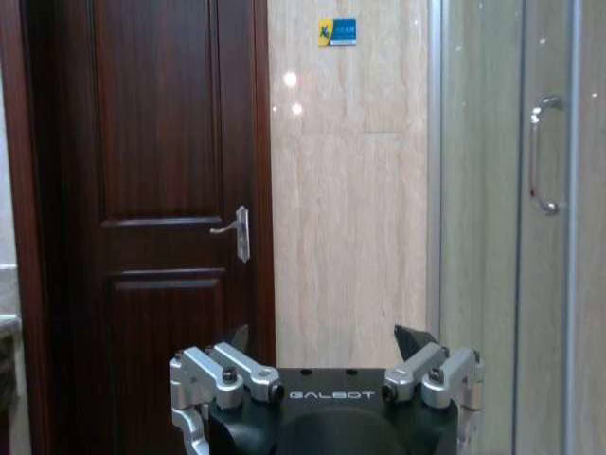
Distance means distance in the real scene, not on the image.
**Distance, pixel (380, 358) to pixel (434, 128)? Spell it out.**
Five hundred eighty-three millimetres

**Please tell me the depth of pixel (434, 128) as seen from the camera. Spell it out.**
Nine hundred sixty-two millimetres

**Compute the depth of pixel (193, 94) in camera coordinates. Spell it out.**
One thousand sixty-two millimetres

**Between pixel (531, 385) and pixel (380, 358), which is at greater depth?**
Pixel (380, 358)

**What is the distance between pixel (273, 341) and pixel (193, 94), measured point to point? Spell it out.**
Six hundred ninety-two millimetres

**What's the range from the camera to pixel (276, 75)? Spell it out.**
Nine hundred seventy-six millimetres

**Pixel (43, 67) — depth? Spell it out.**
Nine hundred ninety-six millimetres

**Estimate how far from the lens pixel (273, 341) is. Spell it out.**
Nine hundred eighty-one millimetres

